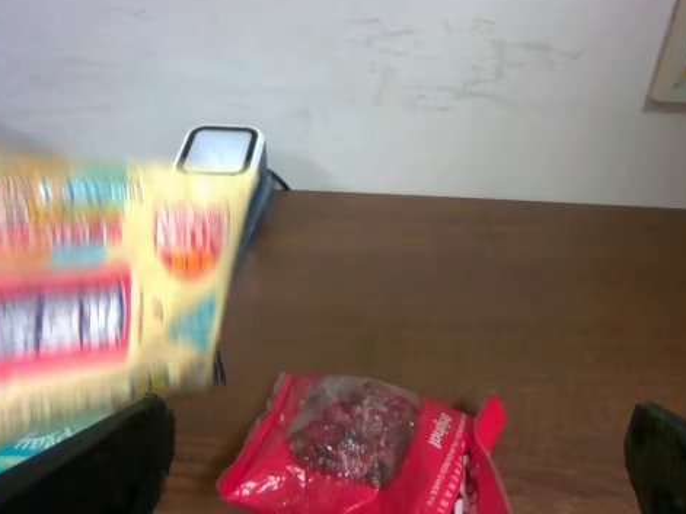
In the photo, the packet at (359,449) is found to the left of the gripper.
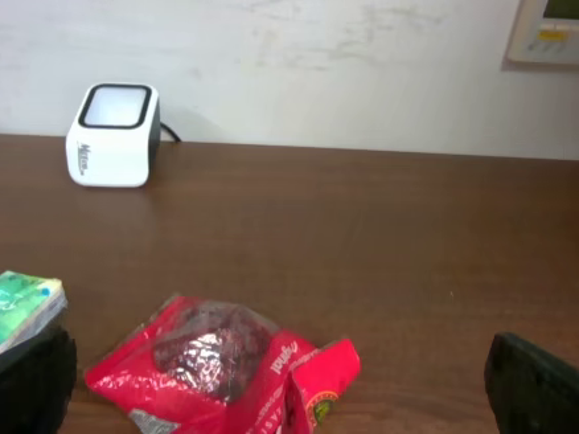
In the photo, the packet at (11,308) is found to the left of the gripper.
